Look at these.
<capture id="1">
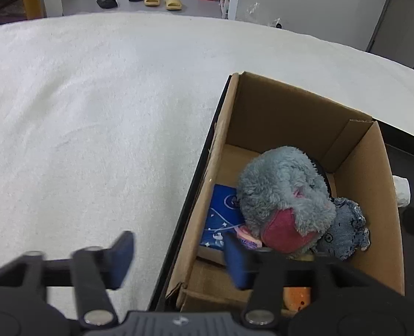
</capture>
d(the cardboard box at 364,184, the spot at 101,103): 34 cm.
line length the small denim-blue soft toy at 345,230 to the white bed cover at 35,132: 38 cm.
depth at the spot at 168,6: 160 cm.
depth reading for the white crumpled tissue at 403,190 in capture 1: 28 cm.
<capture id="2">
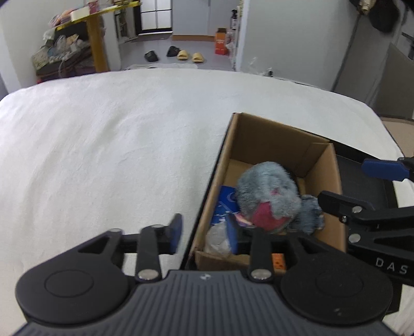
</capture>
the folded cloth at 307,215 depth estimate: 23 cm.
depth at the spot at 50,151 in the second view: 35 cm.
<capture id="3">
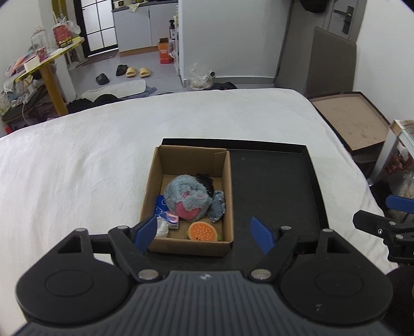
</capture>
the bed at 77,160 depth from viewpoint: 51 cm.
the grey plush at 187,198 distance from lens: 35 cm.
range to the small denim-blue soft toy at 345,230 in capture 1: 22 cm.
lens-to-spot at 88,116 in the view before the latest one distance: 42 cm.
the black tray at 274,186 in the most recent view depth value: 46 cm.
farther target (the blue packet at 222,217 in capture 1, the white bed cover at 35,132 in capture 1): The white bed cover.
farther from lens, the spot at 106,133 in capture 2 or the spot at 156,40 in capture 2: The spot at 156,40 in capture 2.
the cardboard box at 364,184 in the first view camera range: 23 cm.
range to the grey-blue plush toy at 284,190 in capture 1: 19 cm.
